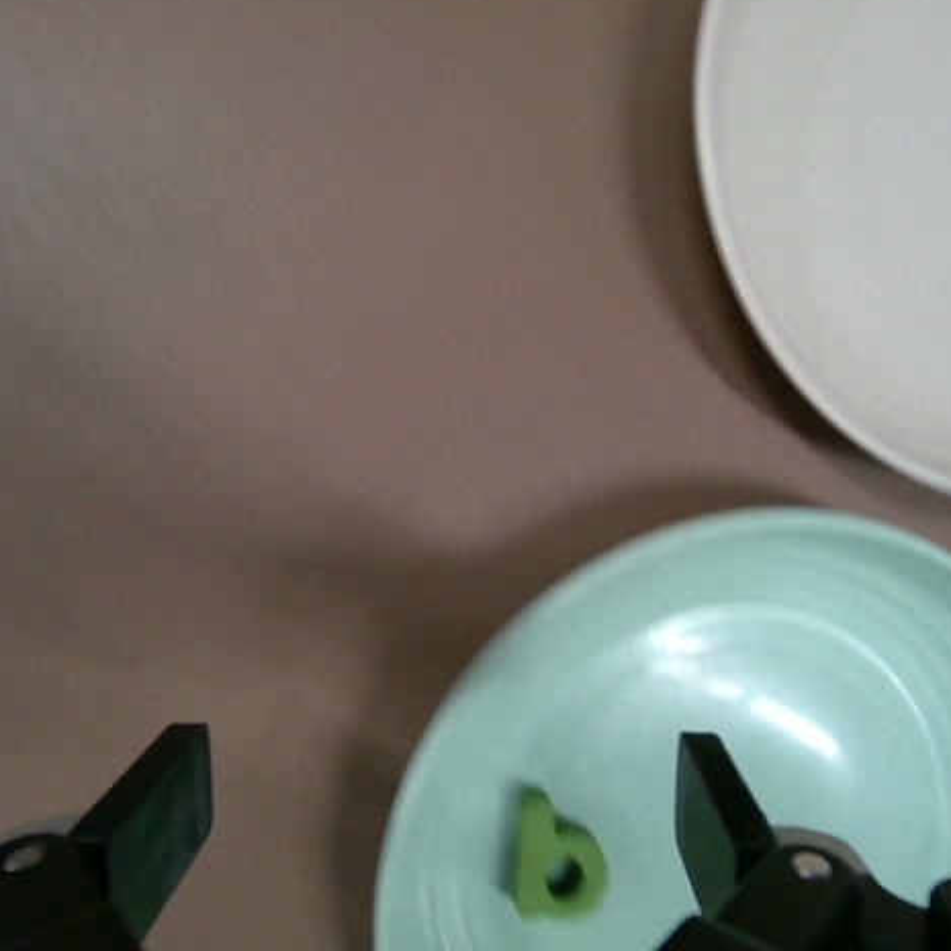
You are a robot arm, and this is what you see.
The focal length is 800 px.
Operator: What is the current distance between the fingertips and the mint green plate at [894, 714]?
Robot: I'd put it at 14.0 centimetres.
